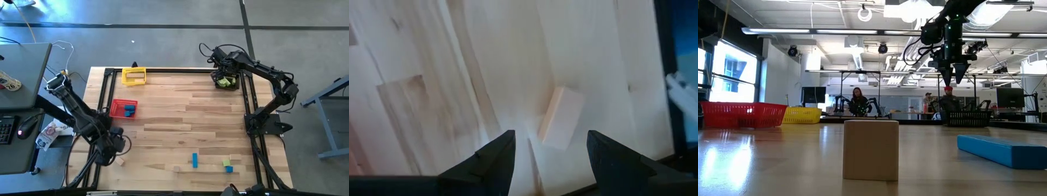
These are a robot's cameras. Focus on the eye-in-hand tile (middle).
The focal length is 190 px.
### Given the gripper's current pointing direction, how far ahead of the fingertips is the tan block @ <560, 117>?
11.1 cm

### To center the gripper on the tan block @ <560, 117>, go left or right?
Right

